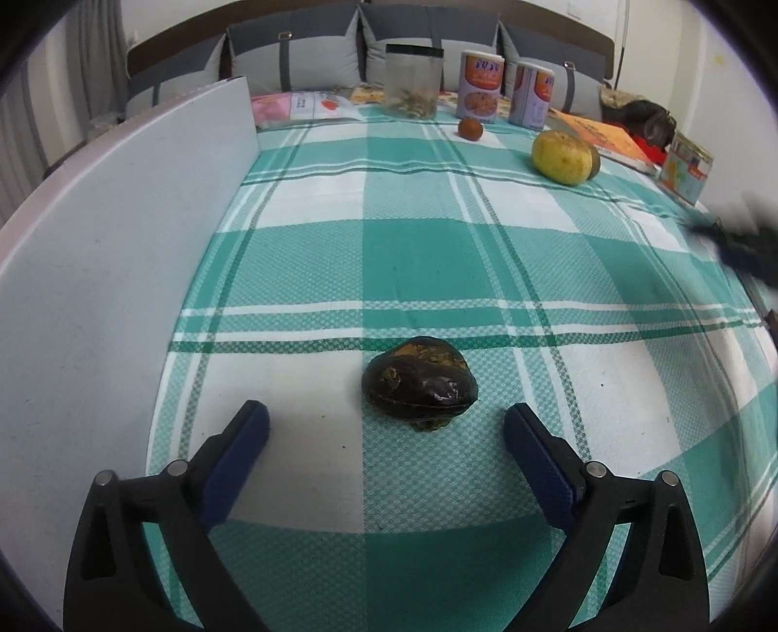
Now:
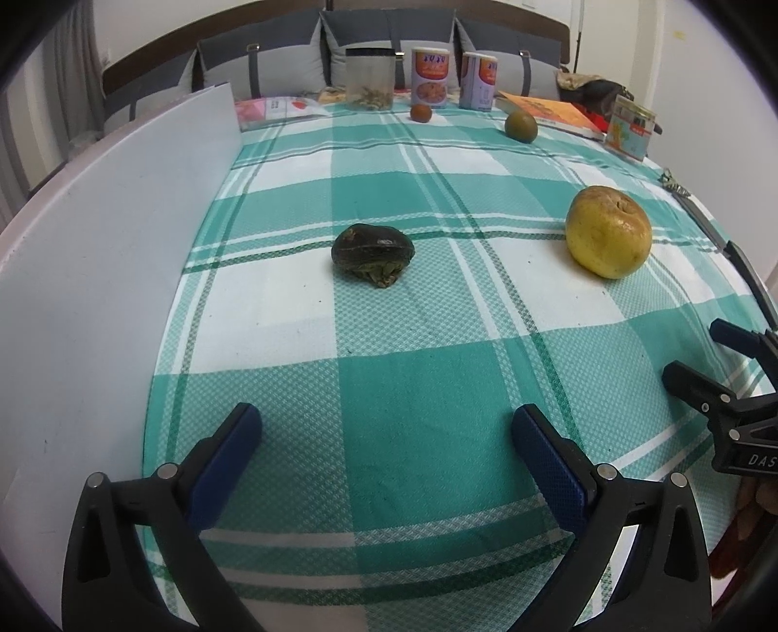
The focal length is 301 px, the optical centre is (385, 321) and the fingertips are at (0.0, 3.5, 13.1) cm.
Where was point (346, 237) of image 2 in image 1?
[387, 380]
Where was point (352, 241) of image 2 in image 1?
[395, 391]
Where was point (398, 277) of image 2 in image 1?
[448, 418]
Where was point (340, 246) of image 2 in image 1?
[376, 388]
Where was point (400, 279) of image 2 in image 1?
[451, 422]
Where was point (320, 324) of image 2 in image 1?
[343, 485]
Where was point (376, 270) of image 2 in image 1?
[423, 422]
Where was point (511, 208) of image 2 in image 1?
[583, 291]
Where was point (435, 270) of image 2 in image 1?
[495, 407]
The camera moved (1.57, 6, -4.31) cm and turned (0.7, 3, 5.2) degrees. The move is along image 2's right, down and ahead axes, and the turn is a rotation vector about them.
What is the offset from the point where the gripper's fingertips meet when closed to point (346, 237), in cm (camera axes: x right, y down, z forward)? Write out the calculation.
Match in image 1: (387, 380)
Lens distortion: small
With the camera's turn undone = (387, 380) rotated by (-0.7, -3, -5.2) degrees = (377, 384)
Disparity in y = 384 - 237 = 147 px
Pixels from centre = 384 - 321 = 63 px
Depth = (focal length * move down - pixels from centre * move ahead) / disparity = (301 * 6 - 63 * (-4.31)) / 147 = (1806 - (-271.53)) / 147 = 2077.53 / 147 = 14.1 cm
Right of the camera = (x - centre x) * depth / focal length = (346 - 385) * 14.1 / 301 = -1.8 cm
Down from the camera = (y - centre y) * depth / focal length = (237 - 321) * 14.1 / 301 = -3.9 cm
From the fingertips = (right, down, depth) - fingertips = (-1.8, -3.9, 14.1) - (0.0, 3.5, 13.1) = (-1.8, -7.4, 1.0) cm
Between the fingers? no
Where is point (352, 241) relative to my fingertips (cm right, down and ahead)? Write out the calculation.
Match in image 1: (395, 391)
Lens distortion: small
With the camera's turn undone = (395, 391) rotated by (-0.7, -3, -5.2) degrees = (386, 394)
Disparity in y = 394 - 241 = 153 px
Pixels from centre = 394 - 321 = 73 px
Depth = (focal length * move down - pixels from centre * move ahead) / disparity = (301 * 6 - 73 * (-4.31)) / 153 = (1806 - (-314.63)) / 153 = 2120.63 / 153 = 13.9 cm
Right of the camera = (x - centre x) * depth / focal length = (352 - 385) * 13.9 / 301 = -1.5 cm
Down from the camera = (y - centre y) * depth / focal length = (241 - 321) * 13.9 / 301 = -3.7 cm
From the fingertips = (right, down, depth) - fingertips = (-1.5, -3.7, 13.9) - (0.0, 3.5, 13.1) = (-1.5, -7.2, 0.8) cm
Between the fingers? no
